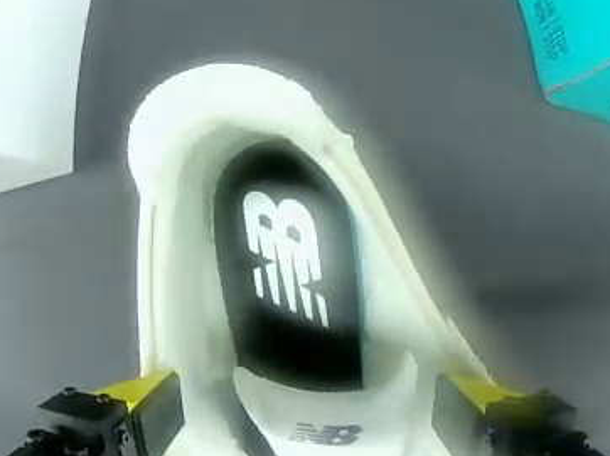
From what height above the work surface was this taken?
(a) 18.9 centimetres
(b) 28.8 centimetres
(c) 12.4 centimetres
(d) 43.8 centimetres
a

